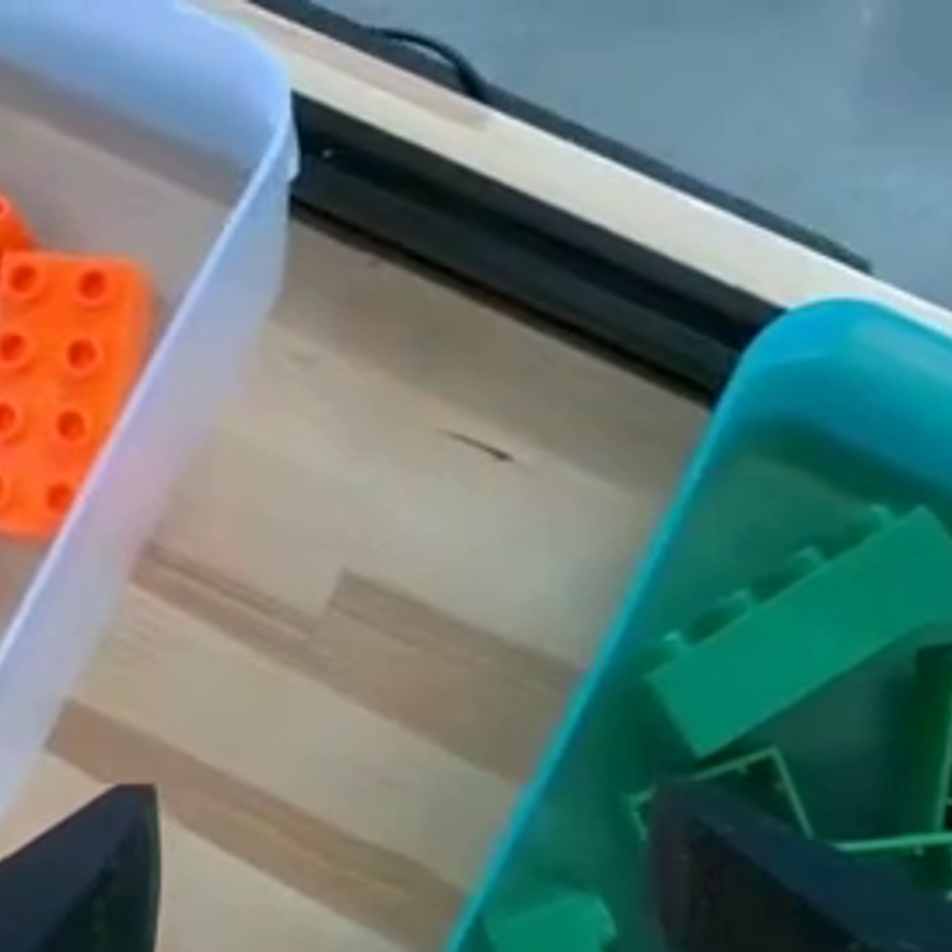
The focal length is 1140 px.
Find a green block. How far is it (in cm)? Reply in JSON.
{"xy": [866, 589], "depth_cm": 22.4}
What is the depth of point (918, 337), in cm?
19.3
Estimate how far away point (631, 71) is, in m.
1.075
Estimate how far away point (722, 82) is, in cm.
106.7
